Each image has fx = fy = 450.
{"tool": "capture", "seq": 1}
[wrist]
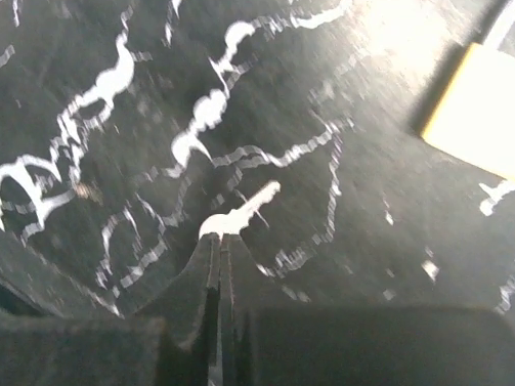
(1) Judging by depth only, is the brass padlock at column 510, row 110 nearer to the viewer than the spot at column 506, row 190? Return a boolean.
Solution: True
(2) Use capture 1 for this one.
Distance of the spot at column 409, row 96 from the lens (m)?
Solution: Its depth is about 0.145m.
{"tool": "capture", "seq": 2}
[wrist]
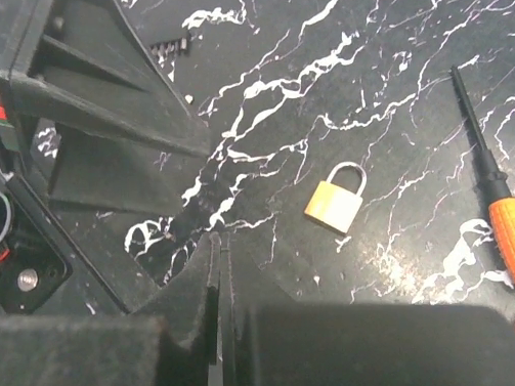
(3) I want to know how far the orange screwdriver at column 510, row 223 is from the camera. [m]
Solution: I'd say 0.317m.
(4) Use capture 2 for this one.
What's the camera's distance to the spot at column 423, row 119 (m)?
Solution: About 0.373m.
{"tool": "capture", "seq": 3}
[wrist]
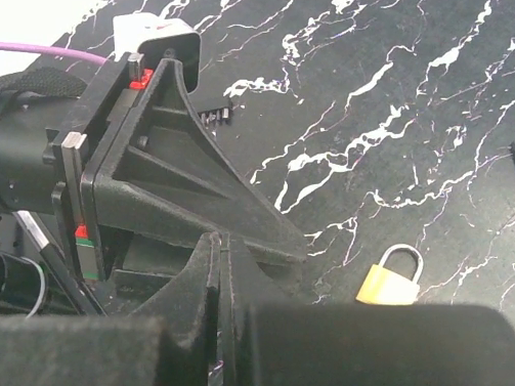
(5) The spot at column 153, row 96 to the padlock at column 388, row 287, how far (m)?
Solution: It comes to 0.224m.
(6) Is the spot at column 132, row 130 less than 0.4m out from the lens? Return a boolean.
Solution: True
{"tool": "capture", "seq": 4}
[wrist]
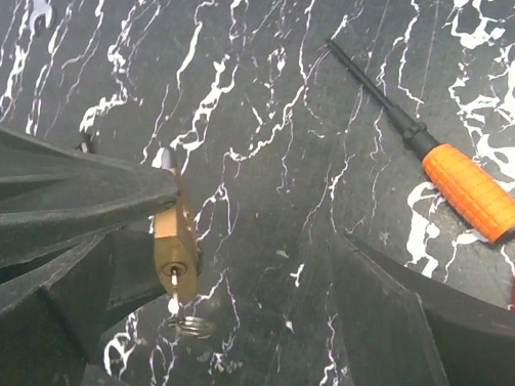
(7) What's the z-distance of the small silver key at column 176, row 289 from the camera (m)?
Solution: Its depth is about 0.147m.
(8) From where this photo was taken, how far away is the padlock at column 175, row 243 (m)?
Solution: 0.134m or so.
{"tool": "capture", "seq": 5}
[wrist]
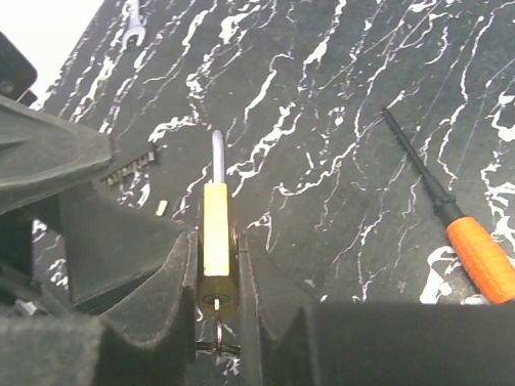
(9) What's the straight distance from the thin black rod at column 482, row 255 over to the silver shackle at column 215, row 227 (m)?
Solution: Just about 0.238m.
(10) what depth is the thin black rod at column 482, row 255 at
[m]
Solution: 0.301m.
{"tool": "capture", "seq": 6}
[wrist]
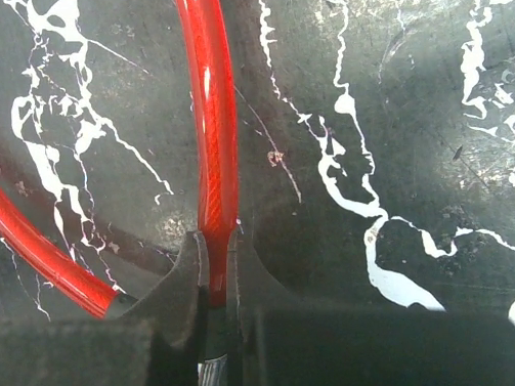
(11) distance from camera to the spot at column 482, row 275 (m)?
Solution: Looks like 0.157m.
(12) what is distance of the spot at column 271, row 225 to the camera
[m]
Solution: Depth: 0.177m.
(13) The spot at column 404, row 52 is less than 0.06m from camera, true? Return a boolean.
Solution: False
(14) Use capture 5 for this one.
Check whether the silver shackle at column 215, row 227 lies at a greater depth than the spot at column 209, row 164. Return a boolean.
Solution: False
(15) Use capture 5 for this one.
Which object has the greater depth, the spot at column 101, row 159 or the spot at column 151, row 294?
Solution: I think the spot at column 101, row 159.
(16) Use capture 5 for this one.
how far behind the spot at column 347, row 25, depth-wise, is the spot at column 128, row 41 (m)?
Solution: Estimated 0.139m.
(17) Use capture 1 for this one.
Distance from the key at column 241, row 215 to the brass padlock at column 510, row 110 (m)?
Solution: About 0.091m.
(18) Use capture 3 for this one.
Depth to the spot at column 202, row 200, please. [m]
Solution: About 0.176m from the camera.
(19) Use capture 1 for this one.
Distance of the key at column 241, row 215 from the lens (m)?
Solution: 0.162m or so.
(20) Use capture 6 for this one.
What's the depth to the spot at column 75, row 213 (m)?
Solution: It's roughly 0.207m from the lens.
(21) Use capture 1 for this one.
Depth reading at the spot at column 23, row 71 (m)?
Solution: Approximately 0.149m.
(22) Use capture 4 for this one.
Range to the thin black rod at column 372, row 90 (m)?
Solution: Roughly 0.308m.
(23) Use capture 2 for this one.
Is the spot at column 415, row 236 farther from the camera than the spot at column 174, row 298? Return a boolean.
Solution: True
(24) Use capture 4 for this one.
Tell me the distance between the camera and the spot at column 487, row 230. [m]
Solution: Close to 0.250m.
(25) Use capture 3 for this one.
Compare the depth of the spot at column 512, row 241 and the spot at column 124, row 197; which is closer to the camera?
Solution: The spot at column 124, row 197 is closer.
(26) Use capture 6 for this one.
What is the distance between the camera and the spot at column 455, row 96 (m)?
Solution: That's 0.145m.
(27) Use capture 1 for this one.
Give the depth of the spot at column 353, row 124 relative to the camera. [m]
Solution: Roughly 0.149m from the viewpoint.
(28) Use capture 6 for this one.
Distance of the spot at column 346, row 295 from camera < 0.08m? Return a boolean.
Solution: False
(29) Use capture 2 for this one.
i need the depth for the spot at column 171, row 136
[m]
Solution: The camera is 0.184m from the spot at column 171, row 136.
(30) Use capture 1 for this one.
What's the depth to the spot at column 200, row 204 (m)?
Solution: Roughly 0.161m from the viewpoint.
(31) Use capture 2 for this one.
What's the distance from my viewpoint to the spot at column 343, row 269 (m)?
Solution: It's about 0.351m away.
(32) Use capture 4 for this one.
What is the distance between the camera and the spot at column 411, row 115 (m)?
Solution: Depth: 0.303m.
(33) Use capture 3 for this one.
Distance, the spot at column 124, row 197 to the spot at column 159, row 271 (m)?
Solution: I get 0.043m.
